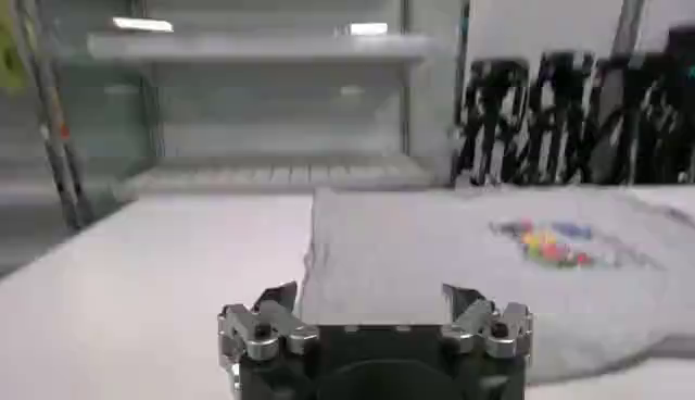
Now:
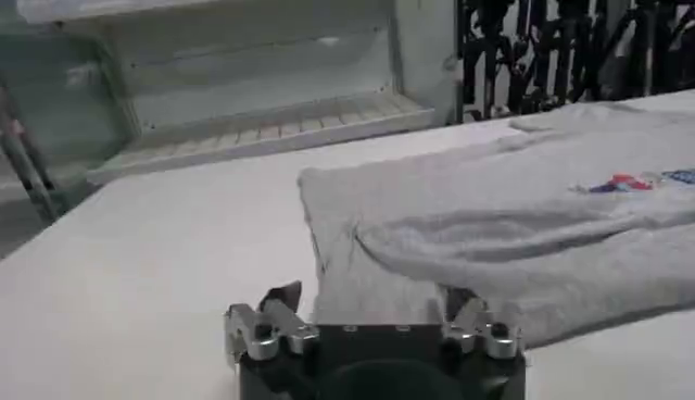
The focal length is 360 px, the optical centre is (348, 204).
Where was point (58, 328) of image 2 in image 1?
[89, 309]
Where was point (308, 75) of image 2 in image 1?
[324, 126]
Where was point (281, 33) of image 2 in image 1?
[305, 86]
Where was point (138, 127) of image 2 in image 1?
[163, 152]
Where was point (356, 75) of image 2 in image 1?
[368, 131]
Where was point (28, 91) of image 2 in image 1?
[79, 111]
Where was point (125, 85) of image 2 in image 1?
[159, 113]
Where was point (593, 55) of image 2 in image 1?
[584, 141]
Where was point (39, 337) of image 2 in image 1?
[74, 314]
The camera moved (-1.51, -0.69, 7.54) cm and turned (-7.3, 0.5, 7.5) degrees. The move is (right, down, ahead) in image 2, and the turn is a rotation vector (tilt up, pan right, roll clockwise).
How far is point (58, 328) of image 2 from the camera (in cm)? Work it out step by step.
In image 1: (89, 309)
Lens distortion: small
Corrected for the turn = (89, 309) rotated by (7.3, -0.5, -7.5) degrees = (106, 293)
Disparity in x = 106 − 58 = 48 px
Pixels from centre = 106 − 348 = -242 px
Depth = (focal length × move right − pixels from centre × move ahead) / disparity = (360 × (-1.51) − (-242) × 7.54) / 48 = (-543.6 − (-1824.68)) / 48 = 1281.08 / 48 = 26.7 cm
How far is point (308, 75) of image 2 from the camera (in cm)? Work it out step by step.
In image 1: (324, 126)
Lens distortion: small
Corrected for the turn = (324, 126) rotated by (7.3, -0.5, -7.5) degrees = (306, 81)
Disparity in y = 81 − 75 = 6 px, too small to triangulate
Depth by eye ≈ 123.7 cm
